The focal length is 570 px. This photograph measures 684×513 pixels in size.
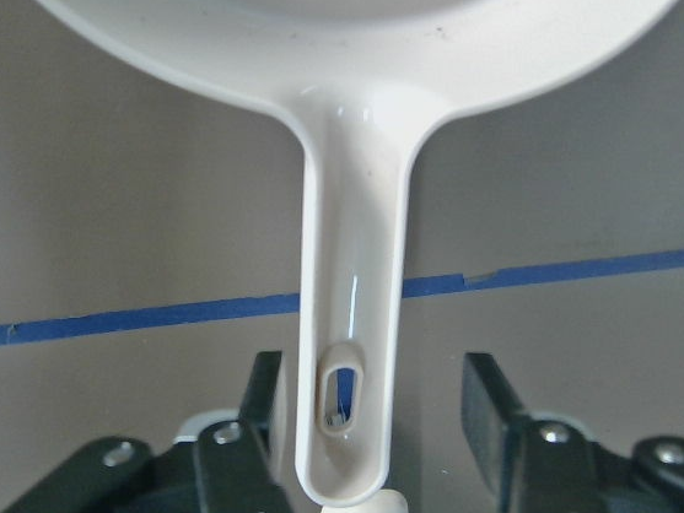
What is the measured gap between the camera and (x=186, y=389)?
0.246m

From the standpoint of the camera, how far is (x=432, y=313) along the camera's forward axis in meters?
0.257

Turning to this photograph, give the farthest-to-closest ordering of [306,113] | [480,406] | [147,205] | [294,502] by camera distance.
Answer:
[294,502] → [147,205] → [306,113] → [480,406]

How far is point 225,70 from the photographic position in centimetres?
18.9

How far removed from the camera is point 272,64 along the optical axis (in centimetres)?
19.5

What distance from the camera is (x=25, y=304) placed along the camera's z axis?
219 millimetres

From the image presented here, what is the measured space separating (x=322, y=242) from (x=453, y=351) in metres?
0.104

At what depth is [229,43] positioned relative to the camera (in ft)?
0.620

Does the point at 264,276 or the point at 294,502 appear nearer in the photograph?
the point at 264,276

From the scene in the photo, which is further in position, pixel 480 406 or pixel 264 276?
pixel 264 276

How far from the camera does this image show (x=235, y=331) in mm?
241

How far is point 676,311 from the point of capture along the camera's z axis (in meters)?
0.284

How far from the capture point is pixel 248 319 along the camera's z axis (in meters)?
0.240

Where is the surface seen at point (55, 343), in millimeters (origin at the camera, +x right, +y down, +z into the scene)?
(-115, 35, 227)

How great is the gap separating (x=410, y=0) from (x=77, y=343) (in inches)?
7.28

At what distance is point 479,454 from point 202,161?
14.2 centimetres

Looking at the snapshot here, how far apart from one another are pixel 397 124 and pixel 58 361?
165 mm

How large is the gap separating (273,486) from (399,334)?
0.172 metres

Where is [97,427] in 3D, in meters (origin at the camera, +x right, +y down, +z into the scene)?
(-0.106, 0.074, 0.245)

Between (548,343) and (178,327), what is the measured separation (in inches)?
6.78

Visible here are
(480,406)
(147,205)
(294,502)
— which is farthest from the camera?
(294,502)

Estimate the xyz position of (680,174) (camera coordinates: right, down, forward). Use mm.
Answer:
(152, -37, 256)

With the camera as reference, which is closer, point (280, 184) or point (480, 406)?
point (480, 406)
